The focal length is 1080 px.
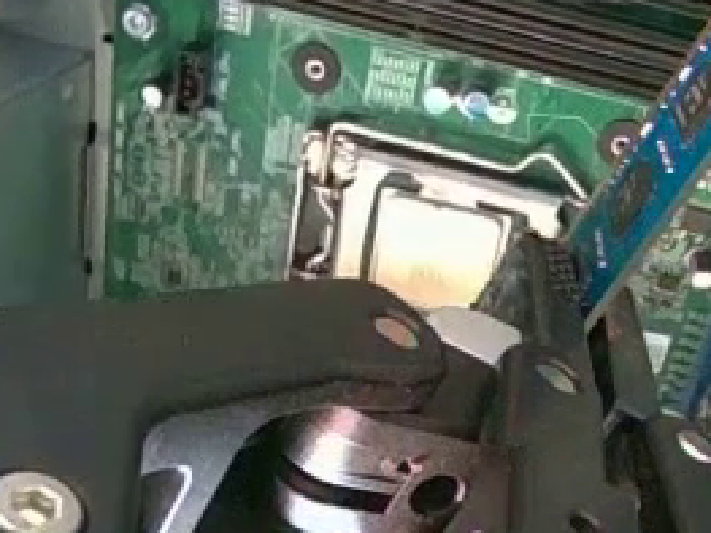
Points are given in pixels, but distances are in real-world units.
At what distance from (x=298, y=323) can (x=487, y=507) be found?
1.08 inches

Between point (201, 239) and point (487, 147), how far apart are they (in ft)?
0.26

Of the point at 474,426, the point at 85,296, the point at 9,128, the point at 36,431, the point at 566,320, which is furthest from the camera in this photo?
the point at 85,296

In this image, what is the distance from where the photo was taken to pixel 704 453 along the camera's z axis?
0.13 meters

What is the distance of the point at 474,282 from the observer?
0.884 feet

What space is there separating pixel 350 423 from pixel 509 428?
0.66 inches

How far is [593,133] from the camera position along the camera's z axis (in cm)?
25.4

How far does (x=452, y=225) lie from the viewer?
0.27m

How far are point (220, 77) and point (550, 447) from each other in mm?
184

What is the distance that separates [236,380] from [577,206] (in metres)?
0.17

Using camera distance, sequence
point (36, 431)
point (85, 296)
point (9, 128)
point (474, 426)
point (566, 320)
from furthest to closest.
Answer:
point (85, 296)
point (9, 128)
point (566, 320)
point (474, 426)
point (36, 431)

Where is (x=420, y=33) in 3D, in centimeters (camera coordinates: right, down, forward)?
(1.5, -5.3, 25.2)

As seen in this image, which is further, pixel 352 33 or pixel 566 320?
pixel 352 33

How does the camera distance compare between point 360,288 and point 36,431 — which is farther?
point 360,288

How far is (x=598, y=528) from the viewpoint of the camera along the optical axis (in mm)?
94

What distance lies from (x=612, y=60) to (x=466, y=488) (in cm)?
14.9

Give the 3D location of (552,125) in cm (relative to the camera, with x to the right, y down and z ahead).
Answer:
(4.7, -3.3, 25.6)

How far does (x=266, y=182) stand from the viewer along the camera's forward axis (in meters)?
0.28

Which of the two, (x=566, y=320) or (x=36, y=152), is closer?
(x=566, y=320)

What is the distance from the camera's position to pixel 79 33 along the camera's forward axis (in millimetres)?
285

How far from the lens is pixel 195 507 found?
101 millimetres

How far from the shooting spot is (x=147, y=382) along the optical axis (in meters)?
0.09

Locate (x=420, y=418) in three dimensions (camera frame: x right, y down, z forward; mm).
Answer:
(7, 17, 117)
